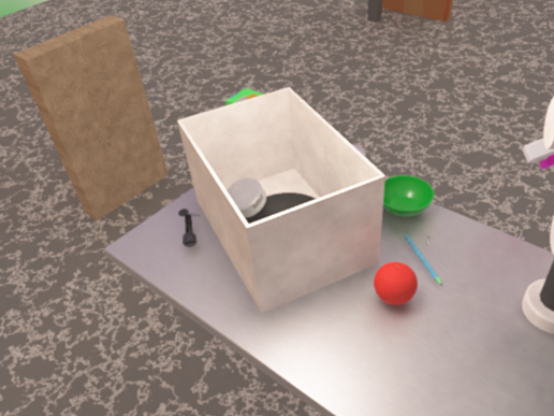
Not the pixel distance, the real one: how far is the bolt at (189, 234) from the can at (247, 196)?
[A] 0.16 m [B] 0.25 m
A
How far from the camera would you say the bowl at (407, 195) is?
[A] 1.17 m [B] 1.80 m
A
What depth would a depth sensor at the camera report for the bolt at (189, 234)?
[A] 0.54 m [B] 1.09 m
B
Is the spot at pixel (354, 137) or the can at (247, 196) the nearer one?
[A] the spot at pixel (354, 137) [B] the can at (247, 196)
B
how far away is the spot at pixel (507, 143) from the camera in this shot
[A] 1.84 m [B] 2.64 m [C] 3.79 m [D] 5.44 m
B
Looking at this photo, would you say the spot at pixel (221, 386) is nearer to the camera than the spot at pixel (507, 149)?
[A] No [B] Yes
B
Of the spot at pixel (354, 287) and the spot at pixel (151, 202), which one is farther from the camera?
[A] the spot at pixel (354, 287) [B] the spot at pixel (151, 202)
B
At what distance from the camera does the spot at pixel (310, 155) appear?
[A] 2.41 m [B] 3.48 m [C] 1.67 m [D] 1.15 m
D
